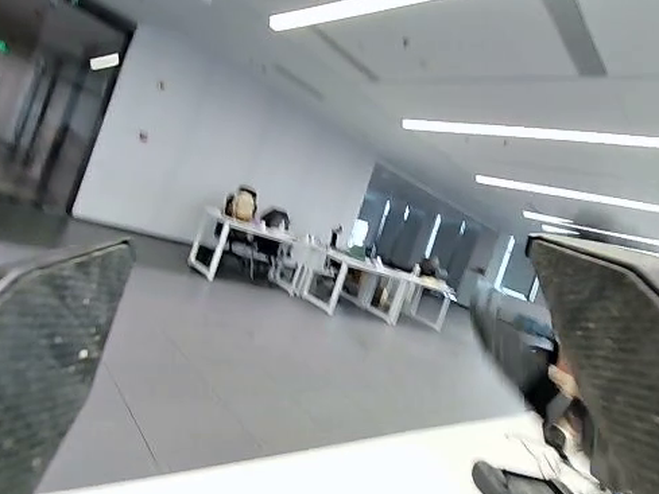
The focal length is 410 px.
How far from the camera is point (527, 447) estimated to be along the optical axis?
3.088 ft

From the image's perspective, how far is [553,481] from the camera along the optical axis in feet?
2.42

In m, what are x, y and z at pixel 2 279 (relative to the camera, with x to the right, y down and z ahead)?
(-0.054, 0.005, 0.072)

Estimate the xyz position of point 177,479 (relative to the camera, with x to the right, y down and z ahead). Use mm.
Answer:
(-170, 262, 479)

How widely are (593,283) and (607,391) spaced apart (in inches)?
0.83

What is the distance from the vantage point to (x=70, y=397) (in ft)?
0.28

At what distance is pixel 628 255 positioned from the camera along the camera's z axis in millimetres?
72

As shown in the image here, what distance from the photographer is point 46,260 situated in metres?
0.08

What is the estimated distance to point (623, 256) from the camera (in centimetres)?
7.2

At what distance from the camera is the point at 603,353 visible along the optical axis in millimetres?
76

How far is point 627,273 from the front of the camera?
69 millimetres

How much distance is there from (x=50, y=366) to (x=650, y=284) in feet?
0.35

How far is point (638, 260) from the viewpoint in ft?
0.23

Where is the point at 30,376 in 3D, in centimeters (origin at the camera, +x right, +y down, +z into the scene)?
(-5.3, 2.3, 7.7)
